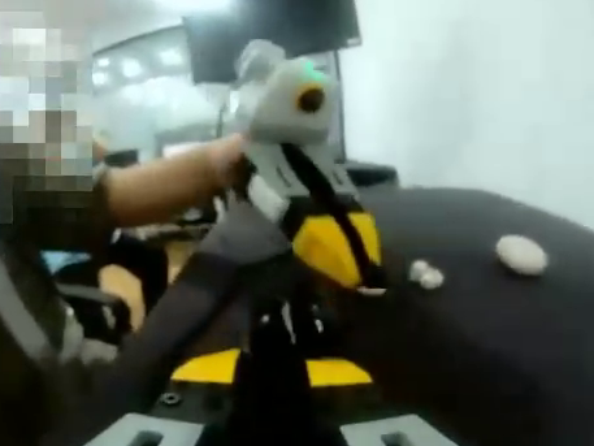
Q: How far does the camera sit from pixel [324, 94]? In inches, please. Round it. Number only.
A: 8
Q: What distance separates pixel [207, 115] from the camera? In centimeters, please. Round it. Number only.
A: 241
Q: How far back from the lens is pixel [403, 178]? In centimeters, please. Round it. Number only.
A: 126
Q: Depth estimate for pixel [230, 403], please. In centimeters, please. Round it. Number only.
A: 7
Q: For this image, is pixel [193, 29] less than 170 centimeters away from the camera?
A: Yes
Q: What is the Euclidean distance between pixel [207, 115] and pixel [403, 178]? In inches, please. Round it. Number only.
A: 78
